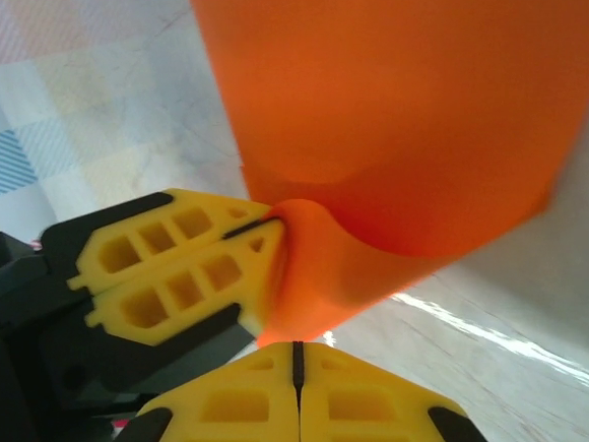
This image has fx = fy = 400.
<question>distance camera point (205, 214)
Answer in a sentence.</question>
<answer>Relative to the camera, point (205, 214) sits at a depth of 0.129 meters.</answer>
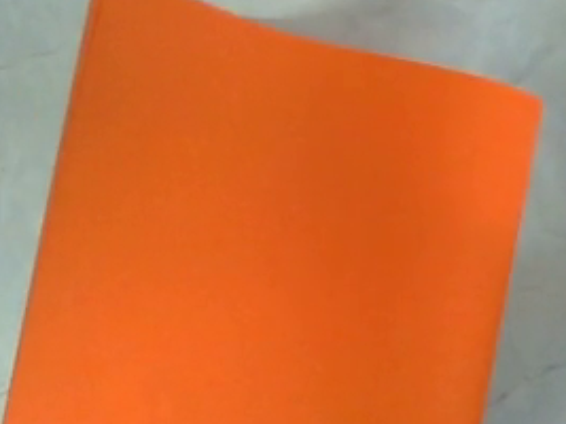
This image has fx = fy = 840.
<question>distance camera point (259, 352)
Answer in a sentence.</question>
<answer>Relative to the camera, point (259, 352) sits at a depth of 0.167 meters.</answer>
